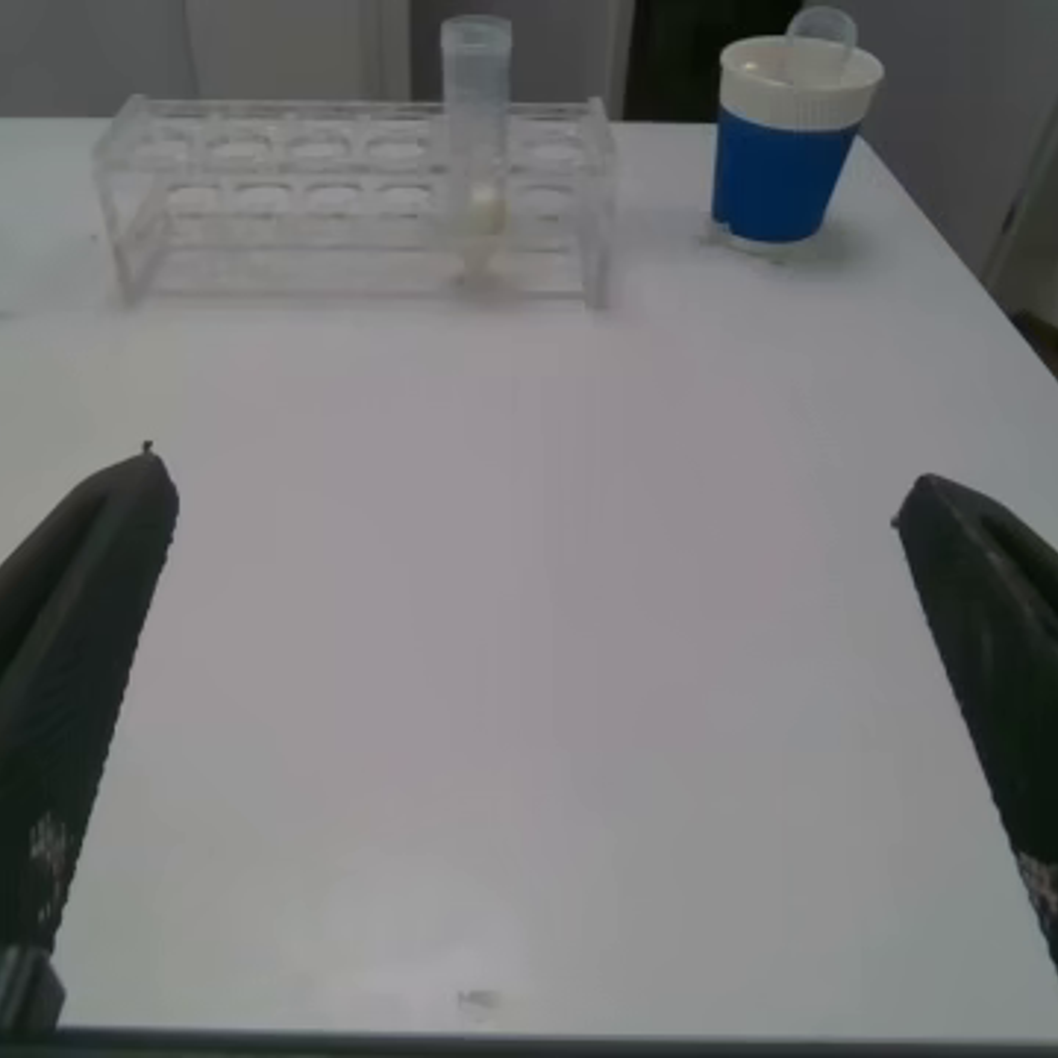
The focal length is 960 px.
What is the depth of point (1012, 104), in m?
1.406
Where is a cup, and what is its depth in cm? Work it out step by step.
Position in the image: (789, 116)
Edges: (719, 140), (848, 148)
Apparent span = sqrt((848 - 719)**2 + (148 - 140)**2) = 129 px
True span ~ 6.3 cm
Depth = focal length * true span / apparent span = 960 * 6.3 / 129 = 46.9 cm
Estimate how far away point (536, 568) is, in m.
0.340
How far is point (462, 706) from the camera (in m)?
0.297
